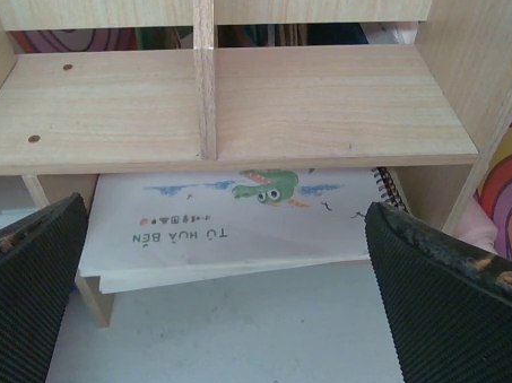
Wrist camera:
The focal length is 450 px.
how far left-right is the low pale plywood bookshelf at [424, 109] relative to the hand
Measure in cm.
14.8 cm right
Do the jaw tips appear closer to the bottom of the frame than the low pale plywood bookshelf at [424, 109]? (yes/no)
Yes
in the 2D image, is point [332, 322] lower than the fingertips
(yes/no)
Yes
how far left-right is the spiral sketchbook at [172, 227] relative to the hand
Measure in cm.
5.2 cm left
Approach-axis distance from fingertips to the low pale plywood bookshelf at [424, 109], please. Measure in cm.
16.5 cm
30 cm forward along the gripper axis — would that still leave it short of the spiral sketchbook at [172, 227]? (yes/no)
No
